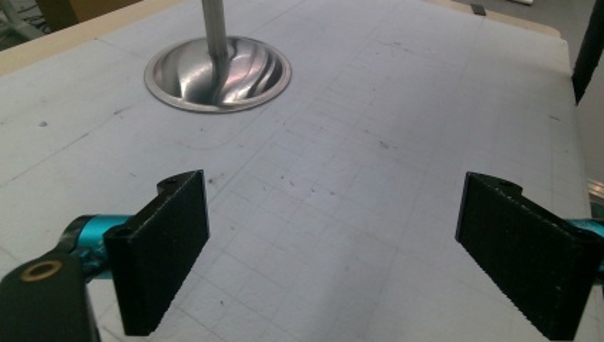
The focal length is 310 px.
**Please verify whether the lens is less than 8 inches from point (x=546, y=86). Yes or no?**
no

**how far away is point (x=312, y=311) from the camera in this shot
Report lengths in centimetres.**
Roughly 17.3 centimetres from the viewpoint.

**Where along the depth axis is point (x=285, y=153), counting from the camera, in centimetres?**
It's 25.6 centimetres away.

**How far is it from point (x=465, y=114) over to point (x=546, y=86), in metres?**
About 0.148 metres.

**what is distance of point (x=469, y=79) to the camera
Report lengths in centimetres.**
Point (x=469, y=79) sits about 36.7 centimetres away.

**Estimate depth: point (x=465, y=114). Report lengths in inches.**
Maybe 12.5 inches.

